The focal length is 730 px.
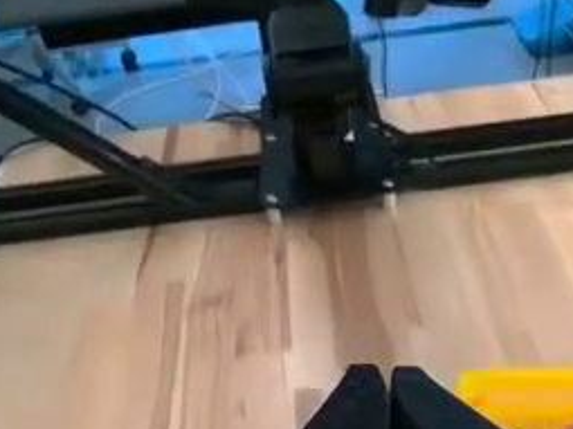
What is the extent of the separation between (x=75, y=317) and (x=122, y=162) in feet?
0.49

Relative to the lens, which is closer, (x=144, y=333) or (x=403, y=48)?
(x=144, y=333)

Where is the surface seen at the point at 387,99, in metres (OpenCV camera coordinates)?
(0.113, -0.126, 0.811)

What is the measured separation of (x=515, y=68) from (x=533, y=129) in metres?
2.00

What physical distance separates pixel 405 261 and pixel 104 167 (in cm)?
28.4

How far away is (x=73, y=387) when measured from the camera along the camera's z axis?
54.3 centimetres

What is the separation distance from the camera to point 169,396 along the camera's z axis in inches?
20.53

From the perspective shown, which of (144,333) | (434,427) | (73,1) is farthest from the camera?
(73,1)

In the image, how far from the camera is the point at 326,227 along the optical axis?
0.66 metres

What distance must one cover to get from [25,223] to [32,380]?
0.20m

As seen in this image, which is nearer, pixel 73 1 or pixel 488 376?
pixel 488 376

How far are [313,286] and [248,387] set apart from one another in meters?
0.11

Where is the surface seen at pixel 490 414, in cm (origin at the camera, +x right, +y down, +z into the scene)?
(12.6, 12.3, 43.2)

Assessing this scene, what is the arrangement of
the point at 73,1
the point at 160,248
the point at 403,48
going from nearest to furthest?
1. the point at 160,248
2. the point at 73,1
3. the point at 403,48

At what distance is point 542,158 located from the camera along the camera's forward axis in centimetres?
67.9

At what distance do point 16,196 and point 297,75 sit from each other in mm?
317

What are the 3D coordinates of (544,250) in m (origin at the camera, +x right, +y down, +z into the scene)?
(0.215, 0.030, 0.591)

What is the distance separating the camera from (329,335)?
549 millimetres

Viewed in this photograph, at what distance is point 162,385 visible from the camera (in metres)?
0.53

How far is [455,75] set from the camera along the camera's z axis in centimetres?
258.2

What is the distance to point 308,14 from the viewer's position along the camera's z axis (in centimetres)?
62.0

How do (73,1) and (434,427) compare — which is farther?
(73,1)

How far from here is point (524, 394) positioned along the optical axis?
42.5cm
